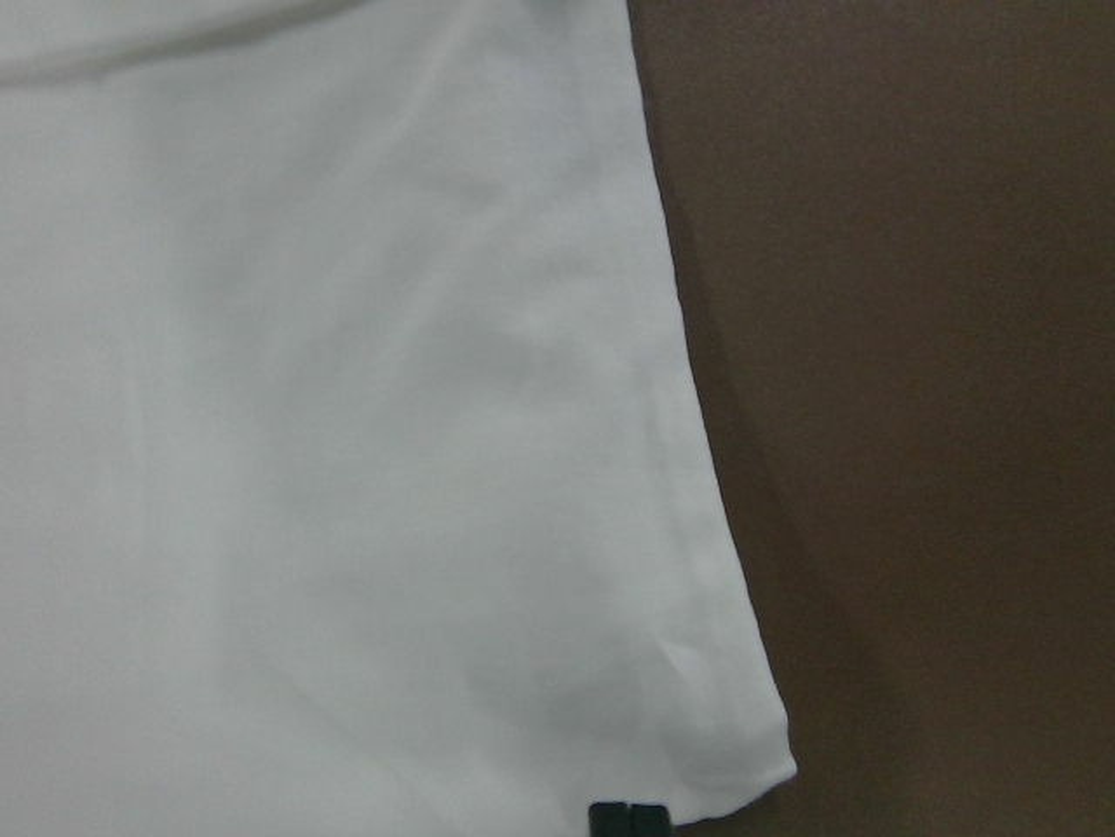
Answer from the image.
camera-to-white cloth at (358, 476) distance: 18 cm
